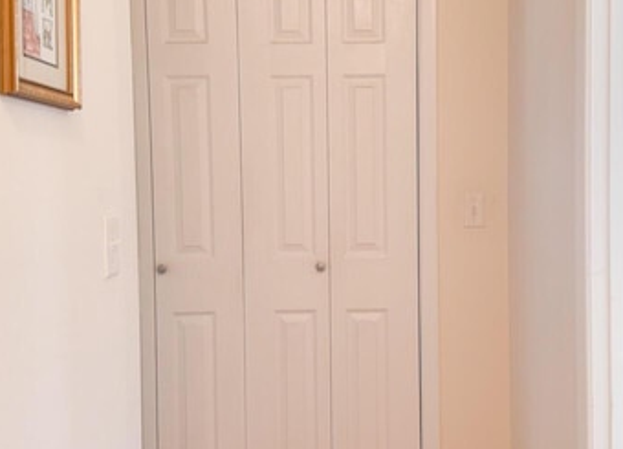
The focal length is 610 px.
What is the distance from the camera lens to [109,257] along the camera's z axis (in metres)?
1.27

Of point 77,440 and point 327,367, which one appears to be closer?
point 77,440

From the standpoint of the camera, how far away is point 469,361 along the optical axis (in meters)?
2.20

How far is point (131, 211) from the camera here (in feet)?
4.66

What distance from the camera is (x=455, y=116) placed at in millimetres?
2155

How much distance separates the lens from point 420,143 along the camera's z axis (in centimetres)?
216

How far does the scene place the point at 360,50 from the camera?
217 centimetres

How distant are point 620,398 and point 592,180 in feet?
1.61

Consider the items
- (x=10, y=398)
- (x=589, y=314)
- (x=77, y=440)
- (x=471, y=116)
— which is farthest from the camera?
(x=471, y=116)

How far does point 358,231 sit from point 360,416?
68 centimetres

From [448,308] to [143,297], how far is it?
3.60ft

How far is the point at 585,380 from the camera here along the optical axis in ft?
4.56

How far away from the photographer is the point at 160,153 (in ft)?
7.27

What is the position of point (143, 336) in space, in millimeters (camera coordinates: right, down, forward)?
(-603, 401, 2256)

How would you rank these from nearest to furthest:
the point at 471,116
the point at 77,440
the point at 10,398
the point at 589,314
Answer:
the point at 10,398
the point at 77,440
the point at 589,314
the point at 471,116

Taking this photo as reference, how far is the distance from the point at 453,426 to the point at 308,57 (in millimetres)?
1421

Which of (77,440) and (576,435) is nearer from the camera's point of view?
(77,440)

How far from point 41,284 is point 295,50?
143 cm

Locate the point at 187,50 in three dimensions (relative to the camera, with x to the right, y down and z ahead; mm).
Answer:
(-440, -625, 2193)

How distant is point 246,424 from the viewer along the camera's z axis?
2.27 meters

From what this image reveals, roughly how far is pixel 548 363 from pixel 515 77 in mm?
944

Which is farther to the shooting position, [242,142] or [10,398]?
[242,142]

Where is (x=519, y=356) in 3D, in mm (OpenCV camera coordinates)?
(702, 442, 2061)
